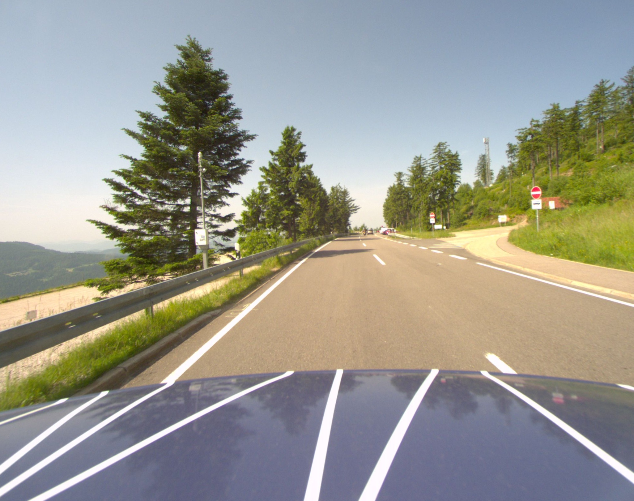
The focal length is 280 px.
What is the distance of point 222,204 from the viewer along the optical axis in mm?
16197

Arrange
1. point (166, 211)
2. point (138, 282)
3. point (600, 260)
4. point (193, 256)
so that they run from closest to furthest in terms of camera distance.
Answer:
point (600, 260) < point (138, 282) < point (193, 256) < point (166, 211)

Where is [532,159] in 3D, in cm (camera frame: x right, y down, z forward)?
(4769, -1989, 5689)

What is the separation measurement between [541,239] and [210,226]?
16.1 meters

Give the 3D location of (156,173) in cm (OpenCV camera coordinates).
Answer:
(-728, -359, 1335)

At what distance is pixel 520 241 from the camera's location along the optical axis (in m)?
14.5

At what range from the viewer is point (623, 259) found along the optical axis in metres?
7.63

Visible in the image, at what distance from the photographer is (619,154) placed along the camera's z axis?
221ft

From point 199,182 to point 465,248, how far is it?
52.2 ft

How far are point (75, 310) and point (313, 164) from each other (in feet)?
108

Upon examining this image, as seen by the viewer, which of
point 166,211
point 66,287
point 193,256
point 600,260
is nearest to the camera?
point 600,260

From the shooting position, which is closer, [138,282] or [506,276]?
[506,276]

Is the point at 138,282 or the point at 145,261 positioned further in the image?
the point at 145,261

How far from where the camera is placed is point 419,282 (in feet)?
26.5

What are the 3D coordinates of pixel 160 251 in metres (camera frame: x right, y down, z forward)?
(-7.76, 0.01, 14.93)

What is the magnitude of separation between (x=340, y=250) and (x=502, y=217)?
5141 centimetres

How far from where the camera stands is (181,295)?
17.8ft

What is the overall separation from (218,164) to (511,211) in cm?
6326

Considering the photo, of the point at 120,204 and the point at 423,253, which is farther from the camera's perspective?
the point at 423,253

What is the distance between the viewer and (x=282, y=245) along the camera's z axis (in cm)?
2224

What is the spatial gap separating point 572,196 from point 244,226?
25.1m

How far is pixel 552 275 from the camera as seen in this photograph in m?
7.75

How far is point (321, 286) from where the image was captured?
8126 millimetres
